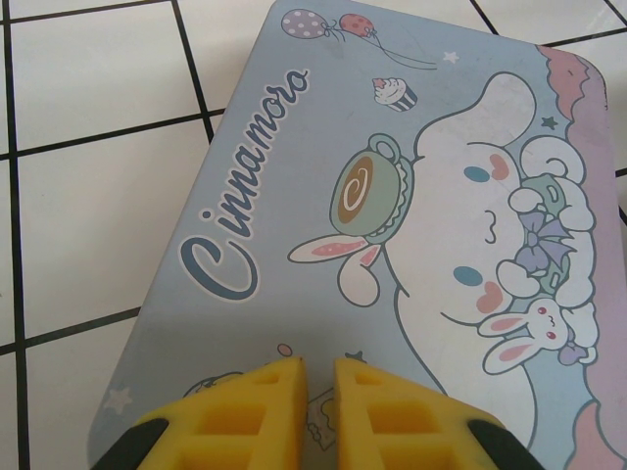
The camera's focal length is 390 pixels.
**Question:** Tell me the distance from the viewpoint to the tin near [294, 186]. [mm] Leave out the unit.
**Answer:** 113

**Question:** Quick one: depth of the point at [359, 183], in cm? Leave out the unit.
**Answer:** 11.5

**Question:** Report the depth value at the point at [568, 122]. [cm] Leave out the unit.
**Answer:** 13.2

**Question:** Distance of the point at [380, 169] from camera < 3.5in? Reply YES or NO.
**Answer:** NO.

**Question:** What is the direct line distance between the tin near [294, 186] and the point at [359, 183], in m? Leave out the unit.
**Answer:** 0.019

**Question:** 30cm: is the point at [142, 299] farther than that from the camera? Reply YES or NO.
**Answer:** NO.

